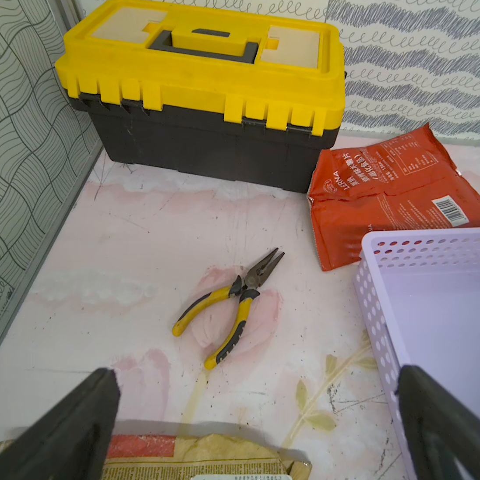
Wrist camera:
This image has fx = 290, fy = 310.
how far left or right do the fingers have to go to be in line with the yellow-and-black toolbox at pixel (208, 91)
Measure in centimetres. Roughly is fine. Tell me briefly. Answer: Close to 6 cm left.
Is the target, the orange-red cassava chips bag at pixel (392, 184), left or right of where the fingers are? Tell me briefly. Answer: Going by the photo, right.
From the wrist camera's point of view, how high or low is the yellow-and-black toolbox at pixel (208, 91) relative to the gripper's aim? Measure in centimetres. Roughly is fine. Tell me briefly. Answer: Looks like 6 cm up.
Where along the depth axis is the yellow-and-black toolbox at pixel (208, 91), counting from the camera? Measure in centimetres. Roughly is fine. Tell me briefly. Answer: Estimated at 34 cm.
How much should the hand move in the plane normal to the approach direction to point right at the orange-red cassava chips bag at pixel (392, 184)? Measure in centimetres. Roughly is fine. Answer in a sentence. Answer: The gripper should go 21 cm right and 8 cm down.
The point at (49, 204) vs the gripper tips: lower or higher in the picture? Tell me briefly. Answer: In the picture, the point at (49, 204) appears higher than the gripper tips.
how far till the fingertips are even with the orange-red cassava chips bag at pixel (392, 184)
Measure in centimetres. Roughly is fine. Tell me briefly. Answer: 37 cm more.
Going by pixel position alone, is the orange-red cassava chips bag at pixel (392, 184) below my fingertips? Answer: No.
